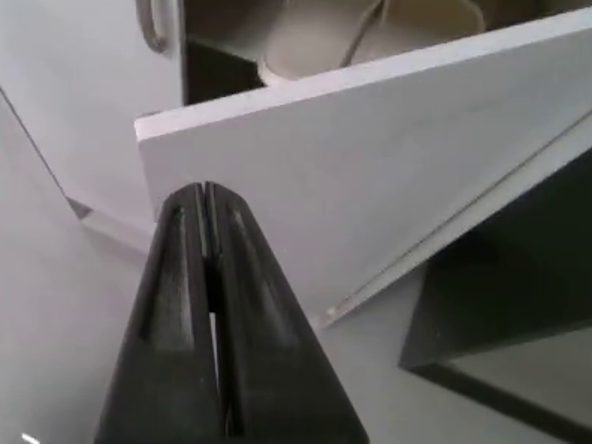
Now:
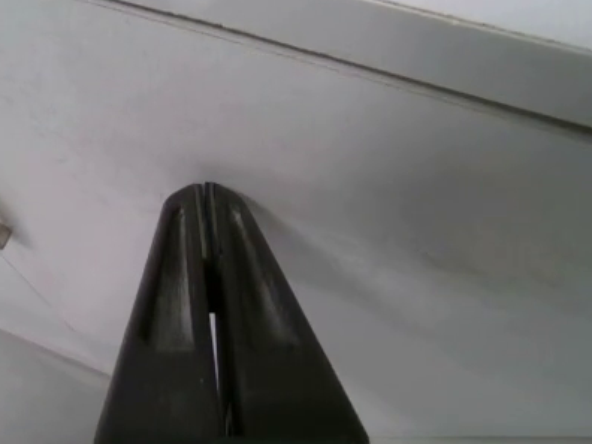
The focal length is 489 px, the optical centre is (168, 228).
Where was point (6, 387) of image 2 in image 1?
[100, 276]
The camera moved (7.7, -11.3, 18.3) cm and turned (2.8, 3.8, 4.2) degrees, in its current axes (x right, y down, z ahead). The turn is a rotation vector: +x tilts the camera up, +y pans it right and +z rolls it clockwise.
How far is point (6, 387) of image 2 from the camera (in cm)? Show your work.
Same point in image 1: (100, 276)
Lens distortion: small
Without the rotation = (100, 276) rotated by (-2.8, -3.8, -4.2) degrees = (71, 307)
Parallax in y = 307 - 387 = -80 px
Pixels from centre = 307 - 228 = 79 px
Depth = (focal length * move down - pixels from centre * move ahead) / parallax = (489 * (-11.3) - 79 * 18.3) / (-80) = (-5525.7 - 1445.7) / (-80) = -6971.4 / (-80) = 87.1 cm
